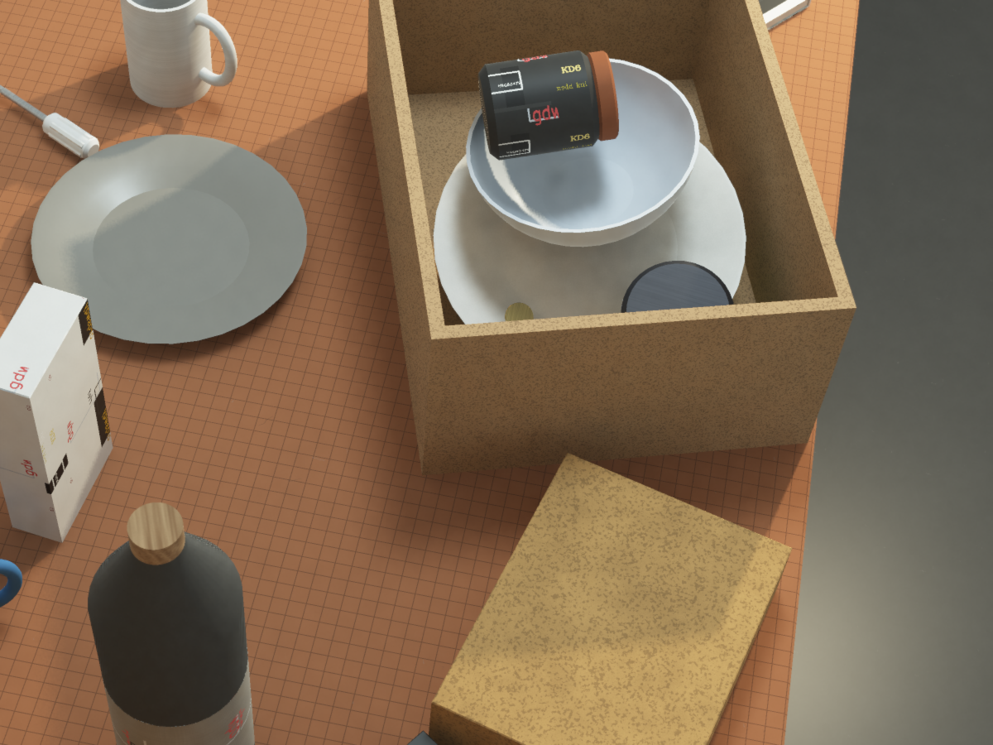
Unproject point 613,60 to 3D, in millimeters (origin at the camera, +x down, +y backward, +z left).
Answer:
(-246, -1502, -93)

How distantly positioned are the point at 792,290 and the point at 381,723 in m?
0.450

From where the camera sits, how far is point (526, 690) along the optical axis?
4.139ft

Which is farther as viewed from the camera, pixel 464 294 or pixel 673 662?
pixel 464 294

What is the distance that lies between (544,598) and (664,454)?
19.8cm

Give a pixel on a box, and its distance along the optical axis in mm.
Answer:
(50, 412), 1269 mm

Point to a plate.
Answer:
(170, 237)

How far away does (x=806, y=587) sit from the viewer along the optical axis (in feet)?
7.877

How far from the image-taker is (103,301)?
1.488m

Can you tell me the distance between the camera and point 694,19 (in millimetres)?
1627

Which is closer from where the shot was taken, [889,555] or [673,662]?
[673,662]

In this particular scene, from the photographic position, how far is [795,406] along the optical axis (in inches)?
55.97

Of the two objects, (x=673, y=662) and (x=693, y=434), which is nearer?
(x=673, y=662)

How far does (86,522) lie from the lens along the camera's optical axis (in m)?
1.382

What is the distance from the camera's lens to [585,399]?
1.374 meters

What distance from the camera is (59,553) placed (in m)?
1.365

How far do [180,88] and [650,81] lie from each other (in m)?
0.407

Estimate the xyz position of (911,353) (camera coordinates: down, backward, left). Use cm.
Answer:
(-2.7, -263.3, -57.5)

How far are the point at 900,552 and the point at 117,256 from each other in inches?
50.20
